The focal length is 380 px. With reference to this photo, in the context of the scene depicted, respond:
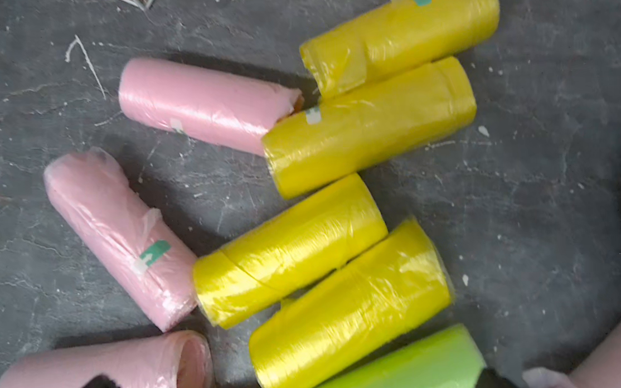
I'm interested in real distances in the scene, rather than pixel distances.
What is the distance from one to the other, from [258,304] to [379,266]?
3.32 inches

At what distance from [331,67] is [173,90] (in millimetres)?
118

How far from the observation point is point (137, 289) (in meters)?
0.258

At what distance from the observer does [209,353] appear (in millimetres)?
287

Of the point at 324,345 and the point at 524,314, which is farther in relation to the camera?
the point at 524,314

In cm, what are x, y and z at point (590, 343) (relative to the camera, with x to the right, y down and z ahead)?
(19.2, 9.5, 26.3)

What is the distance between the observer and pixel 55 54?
33.9 centimetres

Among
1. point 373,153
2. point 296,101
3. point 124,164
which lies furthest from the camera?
point 124,164

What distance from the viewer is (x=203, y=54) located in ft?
1.058

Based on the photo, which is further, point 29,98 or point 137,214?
point 29,98

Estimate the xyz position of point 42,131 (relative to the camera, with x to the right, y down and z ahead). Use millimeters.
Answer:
(-241, -53, 331)

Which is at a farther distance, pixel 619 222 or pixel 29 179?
pixel 29 179

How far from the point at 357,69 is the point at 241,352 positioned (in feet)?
0.692

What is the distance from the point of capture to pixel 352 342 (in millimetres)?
234

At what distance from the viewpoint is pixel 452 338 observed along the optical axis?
241 mm

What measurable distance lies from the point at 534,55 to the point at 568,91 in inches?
1.43

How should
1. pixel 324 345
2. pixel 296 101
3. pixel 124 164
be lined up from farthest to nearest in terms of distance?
pixel 124 164 > pixel 296 101 > pixel 324 345

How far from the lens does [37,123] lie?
332 mm

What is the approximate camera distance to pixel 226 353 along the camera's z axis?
0.948 feet

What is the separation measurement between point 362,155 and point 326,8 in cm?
13.8

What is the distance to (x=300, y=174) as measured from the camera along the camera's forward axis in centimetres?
25.7

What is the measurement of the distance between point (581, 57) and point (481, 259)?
0.541 feet

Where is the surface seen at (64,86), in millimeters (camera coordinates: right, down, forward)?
(-224, -92, 334)
